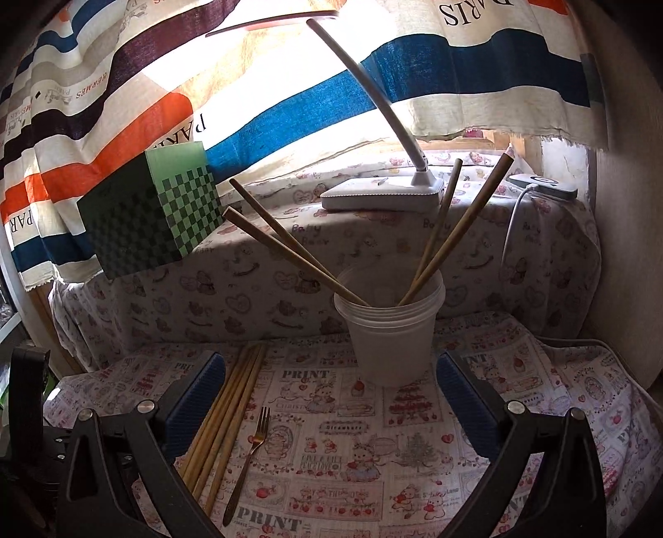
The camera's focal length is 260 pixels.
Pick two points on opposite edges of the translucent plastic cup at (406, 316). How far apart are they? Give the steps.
True span ≈ 7.8 cm
Opposite edges: (349, 333), (440, 307)
Span in pixels = √((440 - 349)² + (333 - 307)²) = 95 px
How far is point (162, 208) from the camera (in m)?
0.220
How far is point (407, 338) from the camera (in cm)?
19.5
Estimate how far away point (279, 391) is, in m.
0.253
